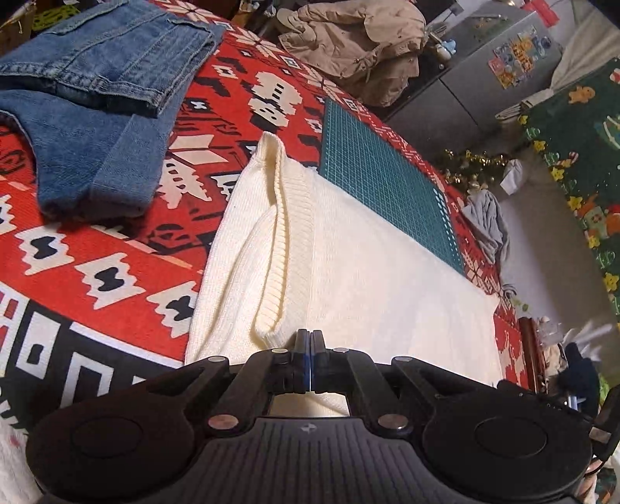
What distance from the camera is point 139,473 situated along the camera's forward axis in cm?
3.7

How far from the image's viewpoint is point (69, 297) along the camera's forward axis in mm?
107

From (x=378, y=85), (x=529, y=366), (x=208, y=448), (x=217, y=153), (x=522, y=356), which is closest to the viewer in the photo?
(x=208, y=448)

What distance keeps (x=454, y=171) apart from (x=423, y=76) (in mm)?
577

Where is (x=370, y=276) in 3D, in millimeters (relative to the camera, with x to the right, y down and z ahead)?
(50, 4, 233)

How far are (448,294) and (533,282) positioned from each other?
43.47 inches

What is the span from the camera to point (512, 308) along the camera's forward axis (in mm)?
566

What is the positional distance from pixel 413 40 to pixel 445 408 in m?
1.05

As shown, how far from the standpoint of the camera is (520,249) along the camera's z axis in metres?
1.13

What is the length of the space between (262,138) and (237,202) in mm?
62

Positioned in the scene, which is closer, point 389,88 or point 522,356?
point 522,356

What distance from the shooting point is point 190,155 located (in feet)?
0.62

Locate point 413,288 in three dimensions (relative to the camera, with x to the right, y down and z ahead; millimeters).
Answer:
(103, 17, 271)

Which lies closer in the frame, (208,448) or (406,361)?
(208,448)

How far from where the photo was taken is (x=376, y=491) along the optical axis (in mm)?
39

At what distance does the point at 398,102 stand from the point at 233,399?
5.736 feet

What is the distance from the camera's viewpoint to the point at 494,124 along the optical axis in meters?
1.32

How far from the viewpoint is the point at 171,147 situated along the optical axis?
18.0cm

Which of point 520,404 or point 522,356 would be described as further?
point 522,356

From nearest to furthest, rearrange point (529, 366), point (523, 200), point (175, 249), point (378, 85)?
point (175, 249) < point (529, 366) < point (378, 85) < point (523, 200)

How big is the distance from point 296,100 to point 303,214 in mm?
210

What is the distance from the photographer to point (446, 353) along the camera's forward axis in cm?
27.0

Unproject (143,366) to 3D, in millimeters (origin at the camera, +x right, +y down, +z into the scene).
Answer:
(-82, 47, 121)
